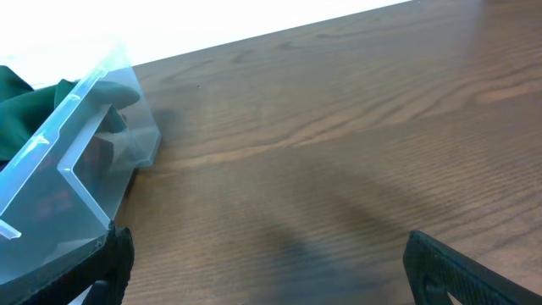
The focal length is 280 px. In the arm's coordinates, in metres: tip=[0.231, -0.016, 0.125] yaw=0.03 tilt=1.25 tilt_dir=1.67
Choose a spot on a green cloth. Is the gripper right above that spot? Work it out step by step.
Green cloth: pixel (29, 104)
Going straight down, the gripper lands: below the image
Offset right in the image ≈ -0.220 m
Offset up in the image ≈ 0.160 m
Image right, in the arm's axes = (cos(yaw), sin(yaw)) = (cos(0.03), sin(0.03)) = (1.000, 0.030)
Image up, in the arm's axes = (-sin(yaw), cos(yaw)) = (-0.030, 1.000)
Move = offset right × image right + offset up × image up = -0.220 × (1.000, 0.030) + 0.160 × (-0.030, 1.000) = (-0.225, 0.153) m
Target = tip + move = (0.231, -0.016) + (-0.225, 0.153) = (0.006, 0.137) m
Distance to move = √((-0.225)² + 0.153²) = 0.272 m
Lined up (within 0.02 m)? 0.272 ≥ 0.02, so no
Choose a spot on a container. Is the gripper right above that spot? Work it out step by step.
Container: pixel (64, 178)
Going straight down, the gripper lands: below the image
Offset right in the image ≈ -0.165 m
Offset up in the image ≈ 0.090 m
Image right, in the arm's axes = (cos(yaw), sin(yaw)) = (cos(0.03), sin(0.03)) = (1.000, 0.030)
Image up, in the arm's axes = (-sin(yaw), cos(yaw)) = (-0.030, 1.000)
Move = offset right × image right + offset up × image up = -0.165 × (1.000, 0.030) + 0.090 × (-0.030, 1.000) = (-0.168, 0.085) m
Target = tip + move = (0.231, -0.016) + (-0.168, 0.085) = (0.063, 0.069) m
Distance to move = √((-0.168)² + 0.085²) = 0.188 m
Lined up (within 0.02 m)? 0.188 ≥ 0.02, so no
